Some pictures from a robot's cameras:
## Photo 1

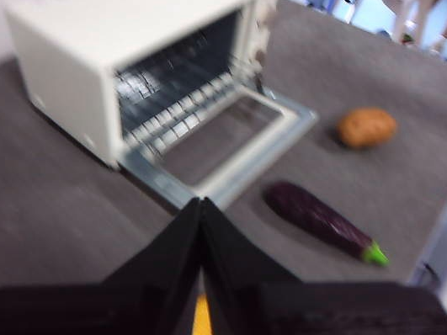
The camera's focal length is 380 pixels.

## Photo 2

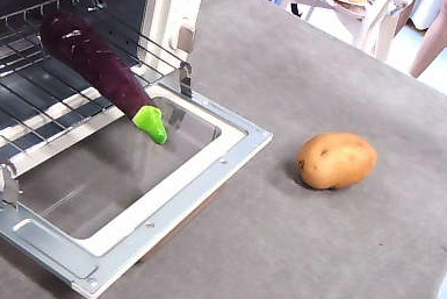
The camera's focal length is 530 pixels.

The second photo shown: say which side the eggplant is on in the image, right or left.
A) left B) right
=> A
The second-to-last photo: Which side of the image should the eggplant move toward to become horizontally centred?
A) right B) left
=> B
